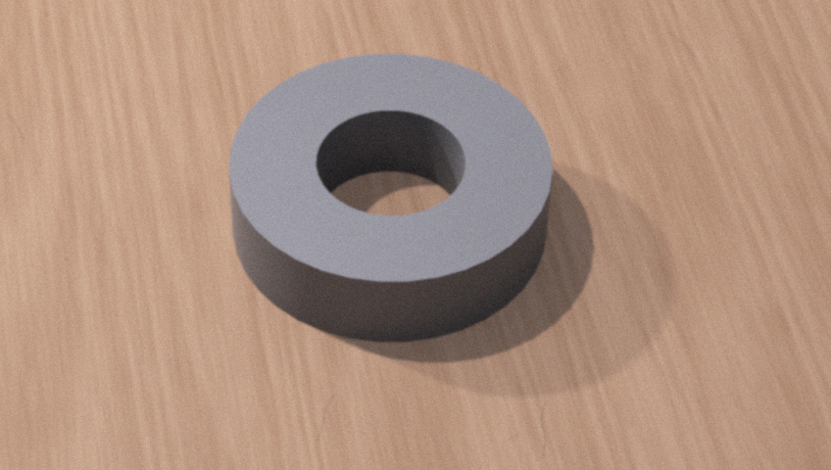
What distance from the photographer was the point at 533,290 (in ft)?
1.523

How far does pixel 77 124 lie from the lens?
496 mm

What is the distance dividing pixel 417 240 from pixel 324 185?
0.039 m

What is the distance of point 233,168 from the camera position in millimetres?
461

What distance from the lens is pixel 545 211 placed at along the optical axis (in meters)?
0.459

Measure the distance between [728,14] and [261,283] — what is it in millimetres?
143

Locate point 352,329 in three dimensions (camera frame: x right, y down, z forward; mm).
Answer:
(-13, 20, 451)

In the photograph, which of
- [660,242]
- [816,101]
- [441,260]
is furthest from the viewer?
[816,101]

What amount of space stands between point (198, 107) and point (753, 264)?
132 millimetres

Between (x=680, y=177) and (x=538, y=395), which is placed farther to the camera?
(x=680, y=177)

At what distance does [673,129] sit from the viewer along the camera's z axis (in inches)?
19.64

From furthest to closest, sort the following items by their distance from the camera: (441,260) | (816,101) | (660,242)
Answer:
1. (816,101)
2. (660,242)
3. (441,260)

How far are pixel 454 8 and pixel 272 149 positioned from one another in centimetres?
8.2

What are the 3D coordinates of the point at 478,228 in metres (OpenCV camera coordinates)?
(0.013, -0.001, 0.450)

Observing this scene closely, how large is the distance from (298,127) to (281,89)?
0.042 feet

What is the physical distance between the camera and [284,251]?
1.458ft

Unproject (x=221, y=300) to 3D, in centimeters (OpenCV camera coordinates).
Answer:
(-4.1, 1.4, 46.0)

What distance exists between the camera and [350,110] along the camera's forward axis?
47.4 cm

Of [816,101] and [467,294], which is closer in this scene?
[467,294]

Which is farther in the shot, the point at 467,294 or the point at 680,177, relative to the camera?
the point at 680,177

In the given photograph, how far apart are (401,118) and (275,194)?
1.46 inches

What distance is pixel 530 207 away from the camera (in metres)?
0.455

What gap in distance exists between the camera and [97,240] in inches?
18.56
